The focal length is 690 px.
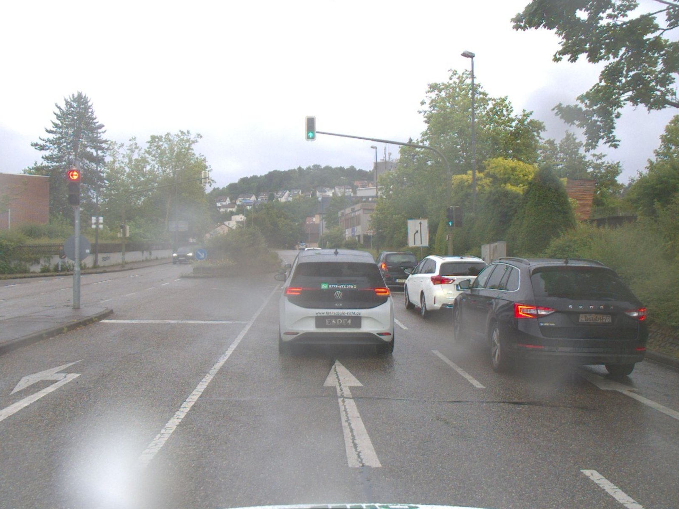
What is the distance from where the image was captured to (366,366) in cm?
958

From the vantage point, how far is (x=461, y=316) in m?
12.1

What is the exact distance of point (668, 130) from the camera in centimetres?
4783

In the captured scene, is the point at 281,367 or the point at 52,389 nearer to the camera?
the point at 52,389

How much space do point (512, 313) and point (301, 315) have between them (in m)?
2.95

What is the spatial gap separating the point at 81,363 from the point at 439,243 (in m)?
28.0

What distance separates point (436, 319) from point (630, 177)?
13305 millimetres

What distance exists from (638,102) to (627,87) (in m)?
0.40

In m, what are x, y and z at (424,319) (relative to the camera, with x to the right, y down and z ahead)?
(1.93, 1.42, 15.66)

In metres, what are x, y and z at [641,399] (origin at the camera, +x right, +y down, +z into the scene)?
(3.38, 1.55, 7.75)

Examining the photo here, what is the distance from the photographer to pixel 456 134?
2147 inches

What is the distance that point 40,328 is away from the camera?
483 inches

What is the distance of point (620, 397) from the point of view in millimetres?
7677

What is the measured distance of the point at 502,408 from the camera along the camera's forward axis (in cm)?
813

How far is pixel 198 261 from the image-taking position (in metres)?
36.4

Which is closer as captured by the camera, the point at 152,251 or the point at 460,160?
the point at 460,160

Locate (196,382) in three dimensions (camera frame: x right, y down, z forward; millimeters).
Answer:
(-1671, 1427, 8004)

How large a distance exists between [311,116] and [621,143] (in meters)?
15.8

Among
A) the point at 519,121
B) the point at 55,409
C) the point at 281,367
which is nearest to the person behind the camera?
the point at 55,409

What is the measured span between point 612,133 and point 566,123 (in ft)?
3.32

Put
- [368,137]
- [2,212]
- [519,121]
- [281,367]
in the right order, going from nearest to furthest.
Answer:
[281,367] → [368,137] → [519,121] → [2,212]

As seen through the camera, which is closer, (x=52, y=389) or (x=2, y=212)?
(x=52, y=389)

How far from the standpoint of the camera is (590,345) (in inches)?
320
